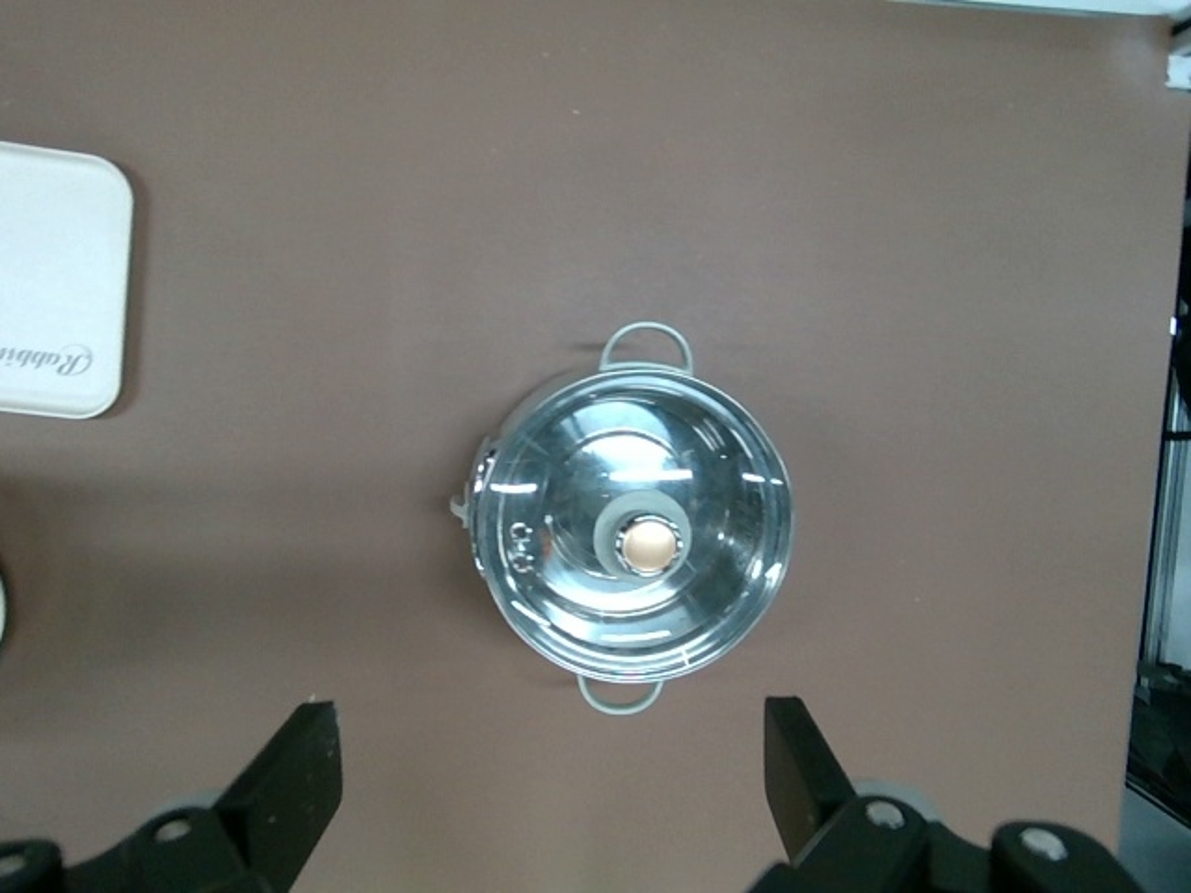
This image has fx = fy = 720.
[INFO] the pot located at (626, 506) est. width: 9.5 inches
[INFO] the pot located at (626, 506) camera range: 20.2 inches
